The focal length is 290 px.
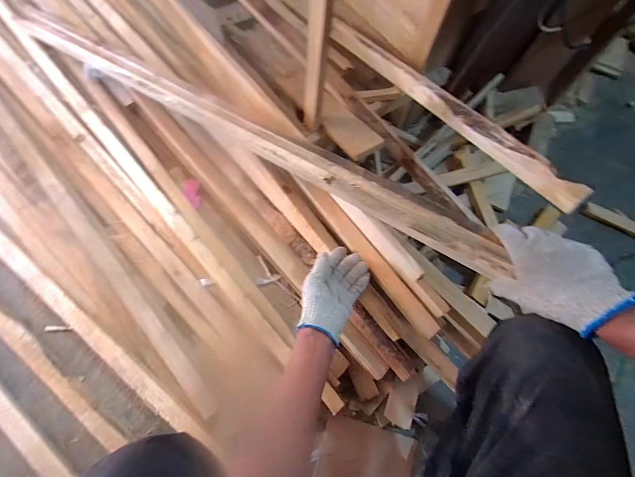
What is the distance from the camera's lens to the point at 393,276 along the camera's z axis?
0.53 meters

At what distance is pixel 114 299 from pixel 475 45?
1.02m

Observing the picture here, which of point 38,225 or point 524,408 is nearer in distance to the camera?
point 524,408

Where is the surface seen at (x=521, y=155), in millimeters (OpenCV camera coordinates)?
(343, -139, 492)

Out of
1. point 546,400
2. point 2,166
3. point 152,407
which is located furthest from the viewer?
point 2,166

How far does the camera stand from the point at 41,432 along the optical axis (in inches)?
23.09

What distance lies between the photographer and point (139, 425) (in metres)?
0.61

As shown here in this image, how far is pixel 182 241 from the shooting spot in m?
0.67

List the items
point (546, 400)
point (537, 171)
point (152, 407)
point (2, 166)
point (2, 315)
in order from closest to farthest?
point (546, 400), point (537, 171), point (152, 407), point (2, 315), point (2, 166)

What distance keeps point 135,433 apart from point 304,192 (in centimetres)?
60.8

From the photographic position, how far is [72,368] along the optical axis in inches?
24.97

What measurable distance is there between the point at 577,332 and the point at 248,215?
58.9 cm

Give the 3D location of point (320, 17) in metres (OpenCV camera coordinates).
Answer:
(0.005, -0.338, 0.447)

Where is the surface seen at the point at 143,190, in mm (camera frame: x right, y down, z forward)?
(-427, -118, 720)

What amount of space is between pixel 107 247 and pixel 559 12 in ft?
4.17

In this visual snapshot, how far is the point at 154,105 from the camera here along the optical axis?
2.465 feet

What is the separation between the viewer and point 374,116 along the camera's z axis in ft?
2.20

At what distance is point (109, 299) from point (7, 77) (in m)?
0.77

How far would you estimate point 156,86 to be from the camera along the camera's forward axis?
66.1 cm

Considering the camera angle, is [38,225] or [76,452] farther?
[38,225]

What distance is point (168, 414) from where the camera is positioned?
56.0cm

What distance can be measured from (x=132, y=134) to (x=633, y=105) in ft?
5.44

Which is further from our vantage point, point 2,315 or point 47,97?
point 47,97
